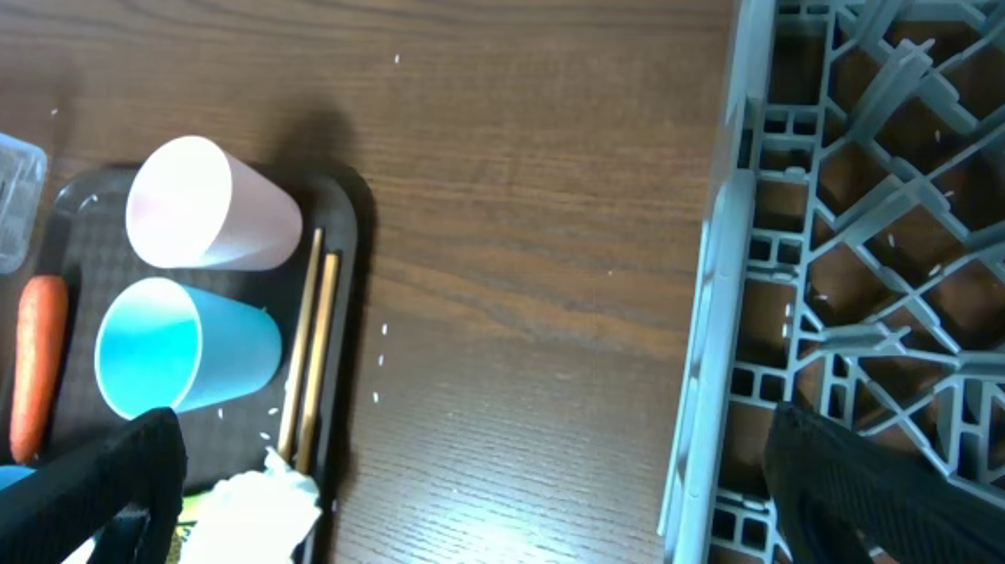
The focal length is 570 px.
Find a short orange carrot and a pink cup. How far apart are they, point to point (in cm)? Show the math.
Short orange carrot: pixel (42, 307), depth ≈ 42.9 cm
Pink cup: pixel (214, 219), depth ≈ 32.0 cm
Gap across the image ≈ 19.4 cm
Depth gap = 42.9 − 32.0 = 10.9 cm
Distance = √(gap across the image² + depth gap²) = √(19.4² + 10.9²) = 22.3 cm
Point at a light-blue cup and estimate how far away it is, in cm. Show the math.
Pixel: (214, 344)
Edges: (179, 284), (195, 406)
Span in pixels = √((195 − 179)² + (406 − 284)²) = 123 px
True span ≈ 6.7 cm
Distance = focal length × true span / span in pixels = 570 × 6.7 / 123 = 31.0 cm
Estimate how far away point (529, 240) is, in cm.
34.1
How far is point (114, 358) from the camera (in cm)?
32.4
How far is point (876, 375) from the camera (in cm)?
26.1
